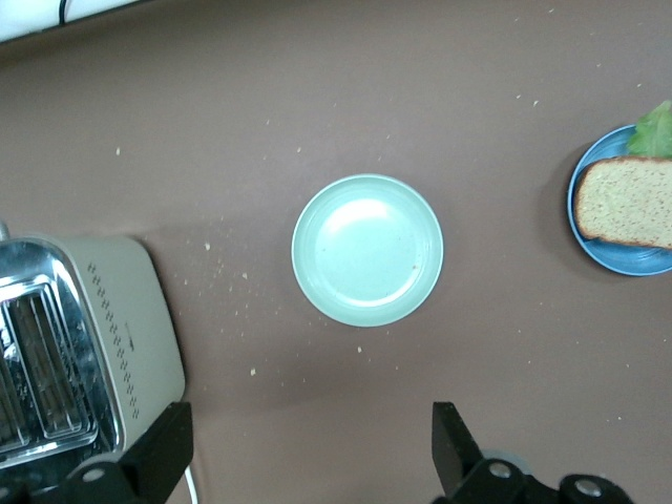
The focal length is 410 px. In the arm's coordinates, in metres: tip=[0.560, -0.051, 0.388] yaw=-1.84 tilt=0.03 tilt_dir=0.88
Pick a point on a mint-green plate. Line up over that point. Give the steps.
Mint-green plate: at (368, 251)
Going straight down, the gripper lands at: (340, 280)
Error right in the picture ≈ 0.038 m
Error up in the picture ≈ 0.039 m
Picture right, in the arm's axes = (cos(yaw), sin(yaw)) = (cos(-1.84), sin(-1.84)) = (-0.266, -0.964)
Picture up, in the arm's axes = (-sin(yaw), cos(yaw)) = (0.964, -0.266)
Move = error right · picture right + error up · picture up = 0.038 · (-0.266, -0.964) + 0.039 · (0.964, -0.266) = (0.027, -0.047) m
New position = tip + move = (0.560, -0.051) + (0.027, -0.047) = (0.587, -0.098) m
Distance to move = √(0.027² + (-0.047)²) = 0.054 m
Lined up before the move (within 0.02 m)? 0.054 ≥ 0.02, so no
